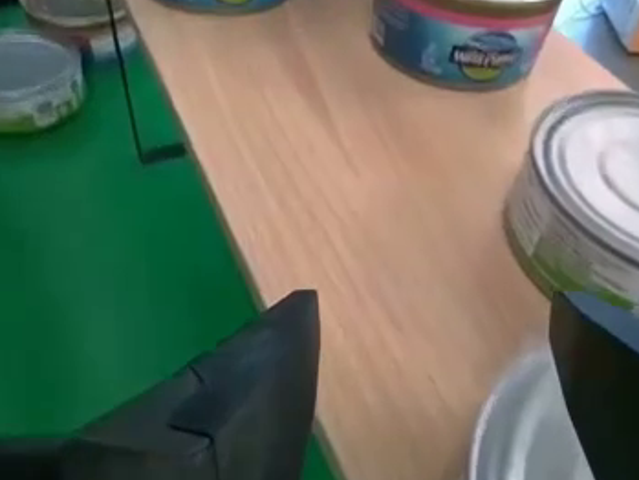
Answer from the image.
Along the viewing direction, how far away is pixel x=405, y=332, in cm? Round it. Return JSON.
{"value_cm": 18}
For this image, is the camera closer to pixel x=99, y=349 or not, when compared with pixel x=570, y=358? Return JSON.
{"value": false}
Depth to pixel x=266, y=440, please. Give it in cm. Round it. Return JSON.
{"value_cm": 8}
